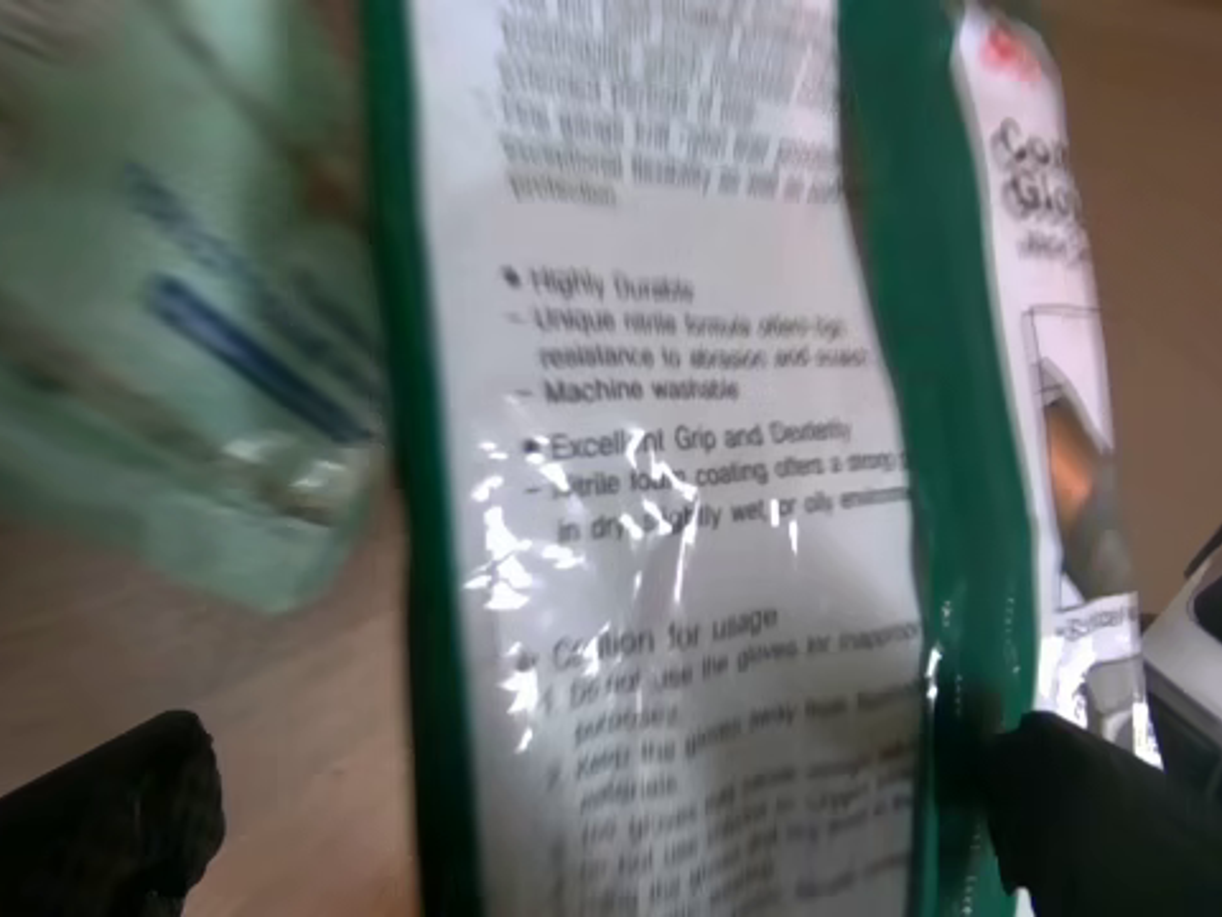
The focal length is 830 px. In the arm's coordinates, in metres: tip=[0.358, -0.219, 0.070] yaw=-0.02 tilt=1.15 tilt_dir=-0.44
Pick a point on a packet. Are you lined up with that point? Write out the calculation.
Packet: pixel (90, 332)
Spot straight below the gripper: (80, 491)
Offset right in the picture ~ 0.013 m
Offset up in the picture ~ 0.021 m
Picture right, in the arm's axes = (cos(yaw), sin(yaw)) = (cos(-0.02), sin(-0.02)) = (1.000, -0.020)
Picture up, in the arm's axes = (-sin(yaw), cos(yaw)) = (0.020, 1.000)
Move = offset right * picture right + offset up * picture up = 0.013 * (1.000, -0.020) + 0.021 * (0.020, 1.000) = (0.013, 0.021) m
New position = tip + move = (0.358, -0.219) + (0.013, 0.021) = (0.371, -0.198) m
Distance to move = sqrt(0.013**2 + 0.021**2) = 0.025 m
Lined up (within 0.02 m)? 0.025 >= 0.02, so no
